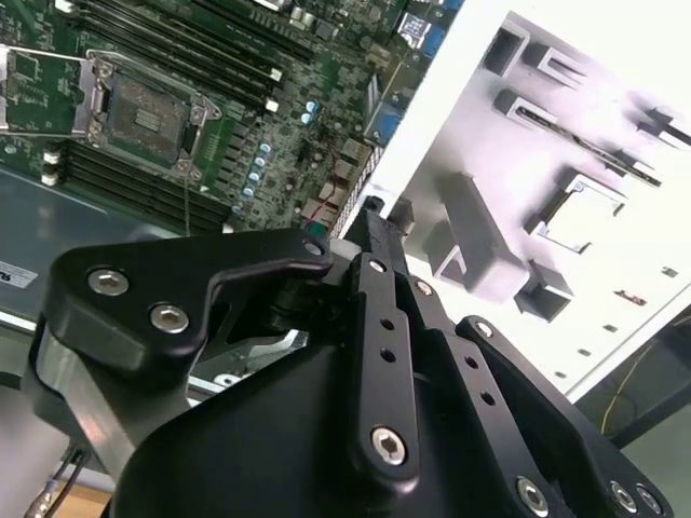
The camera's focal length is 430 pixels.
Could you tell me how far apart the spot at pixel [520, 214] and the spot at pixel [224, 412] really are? 36.3 cm
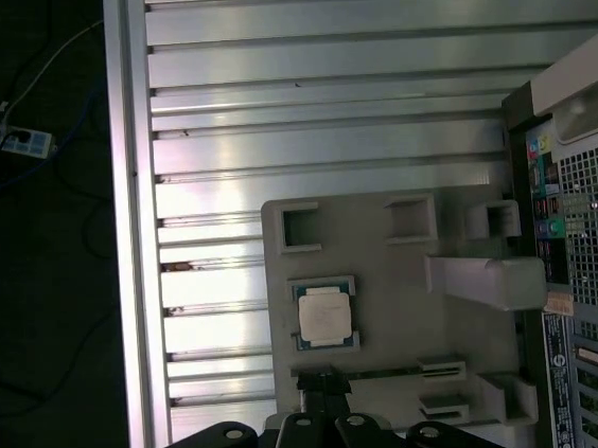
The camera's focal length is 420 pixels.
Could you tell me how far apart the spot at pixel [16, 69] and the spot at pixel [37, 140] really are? 22.6 cm
